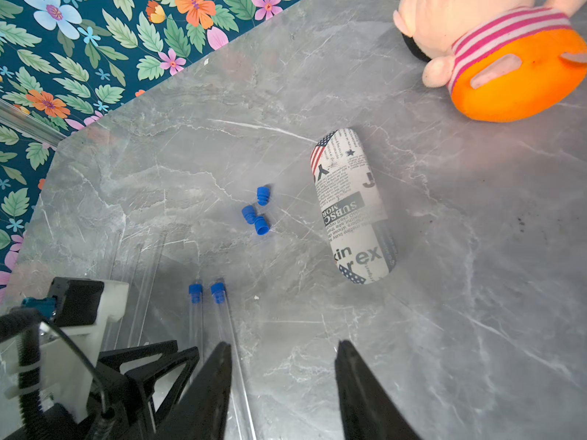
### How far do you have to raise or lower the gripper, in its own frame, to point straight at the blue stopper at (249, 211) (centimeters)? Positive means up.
-5.0

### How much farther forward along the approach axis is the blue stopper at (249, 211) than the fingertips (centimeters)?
22.0

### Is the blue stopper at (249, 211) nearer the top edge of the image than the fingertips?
Yes

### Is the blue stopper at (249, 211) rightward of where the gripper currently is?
No

